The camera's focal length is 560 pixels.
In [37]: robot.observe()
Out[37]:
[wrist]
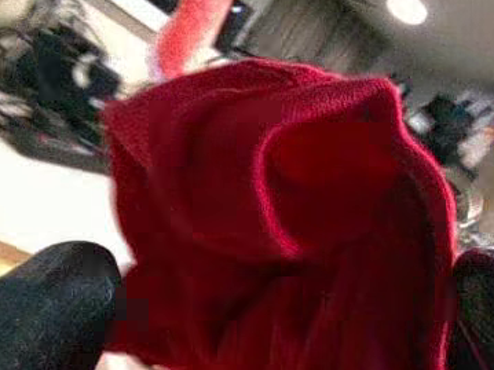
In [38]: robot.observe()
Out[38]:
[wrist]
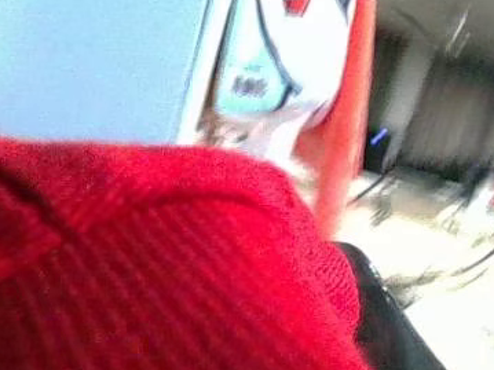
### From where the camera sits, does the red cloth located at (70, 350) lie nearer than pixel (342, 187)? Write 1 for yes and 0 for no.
1

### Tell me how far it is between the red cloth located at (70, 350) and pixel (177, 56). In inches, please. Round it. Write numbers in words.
Eleven inches.

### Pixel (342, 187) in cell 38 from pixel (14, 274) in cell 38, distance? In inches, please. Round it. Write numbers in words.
Sixteen inches.

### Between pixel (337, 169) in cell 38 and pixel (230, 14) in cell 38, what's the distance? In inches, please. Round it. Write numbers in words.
Six inches.

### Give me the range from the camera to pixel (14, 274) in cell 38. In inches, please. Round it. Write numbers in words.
Two inches.

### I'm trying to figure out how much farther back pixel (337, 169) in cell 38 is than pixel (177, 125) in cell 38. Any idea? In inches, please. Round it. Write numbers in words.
Five inches.

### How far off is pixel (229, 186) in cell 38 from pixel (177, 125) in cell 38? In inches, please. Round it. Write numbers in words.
Ten inches.

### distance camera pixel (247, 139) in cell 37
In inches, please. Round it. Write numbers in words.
Three inches.

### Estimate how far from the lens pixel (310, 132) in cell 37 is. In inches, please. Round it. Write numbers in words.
Four inches.

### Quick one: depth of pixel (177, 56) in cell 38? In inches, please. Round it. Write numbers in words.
Twelve inches.

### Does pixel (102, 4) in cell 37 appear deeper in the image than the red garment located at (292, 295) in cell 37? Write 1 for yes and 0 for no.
1

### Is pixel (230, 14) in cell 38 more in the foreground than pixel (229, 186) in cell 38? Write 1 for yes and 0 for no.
0

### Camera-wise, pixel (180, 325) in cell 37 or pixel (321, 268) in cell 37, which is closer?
Pixel (321, 268) in cell 37.

